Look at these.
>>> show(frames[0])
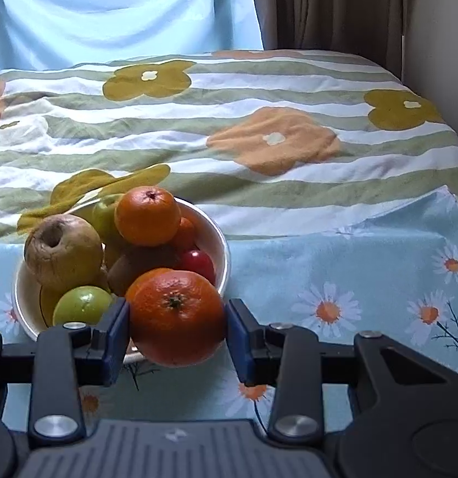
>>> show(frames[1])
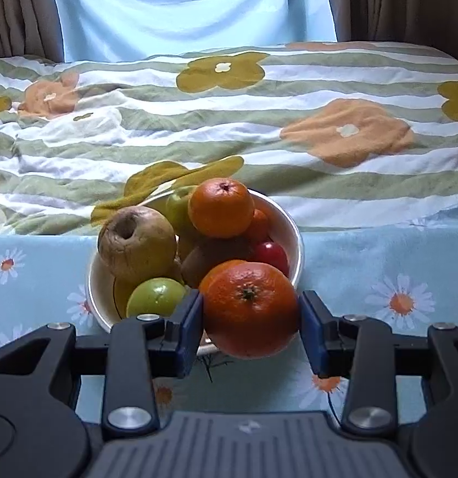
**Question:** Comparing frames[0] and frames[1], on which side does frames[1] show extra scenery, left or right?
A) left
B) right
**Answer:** A

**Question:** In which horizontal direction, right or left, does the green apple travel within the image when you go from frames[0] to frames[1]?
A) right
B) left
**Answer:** A

